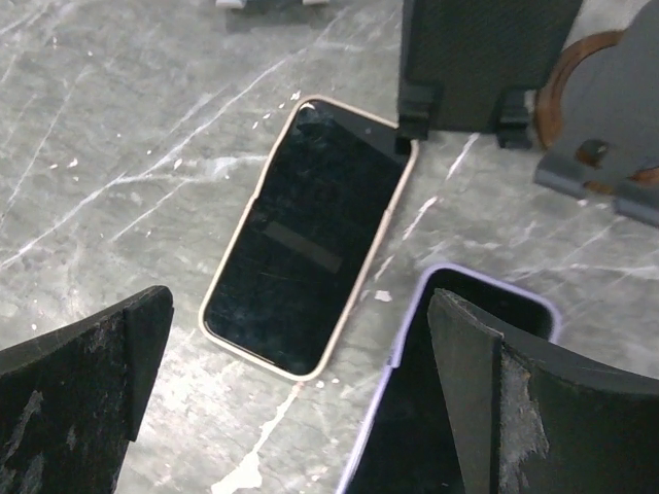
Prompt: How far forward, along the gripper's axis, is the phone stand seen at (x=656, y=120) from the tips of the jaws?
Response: Roughly 9.5 cm.

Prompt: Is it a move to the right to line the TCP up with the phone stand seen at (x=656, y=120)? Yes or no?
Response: yes

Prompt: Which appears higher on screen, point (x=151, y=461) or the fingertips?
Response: The fingertips.

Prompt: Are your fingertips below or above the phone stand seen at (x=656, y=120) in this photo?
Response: Below.

